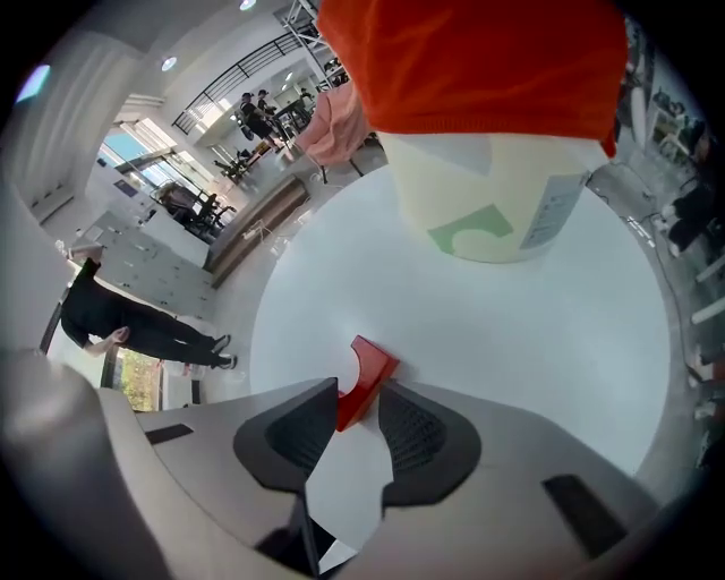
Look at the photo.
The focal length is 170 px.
Prompt: Where along the depth axis is the point at column 225, row 307, counting from the camera?
Response: 1.62 metres

Prompt: Camera-to-point at column 227, row 306 range?
Response: 1.61 metres

Prompt: Report the depth value at the point at column 272, row 207.
Response: 1.82 metres

Prompt: Need depth of the point at column 309, row 211 from the camera.
Response: 1.59 metres

